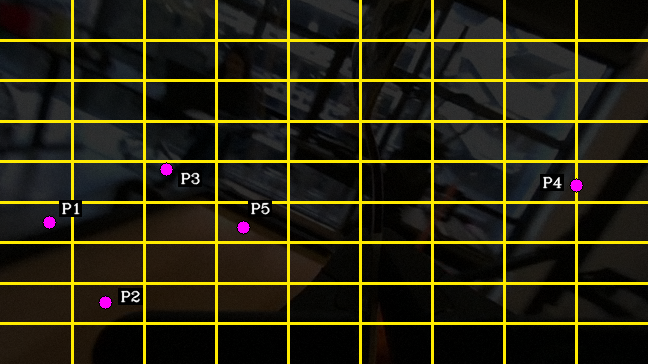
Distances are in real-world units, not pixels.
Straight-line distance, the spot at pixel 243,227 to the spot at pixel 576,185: 2.93 m.
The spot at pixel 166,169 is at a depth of 2.96 m.
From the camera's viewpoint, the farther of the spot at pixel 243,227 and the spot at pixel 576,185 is the spot at pixel 576,185.
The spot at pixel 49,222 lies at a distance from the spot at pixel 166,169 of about 1.29 m.
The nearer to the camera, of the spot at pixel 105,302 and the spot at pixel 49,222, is the spot at pixel 105,302.
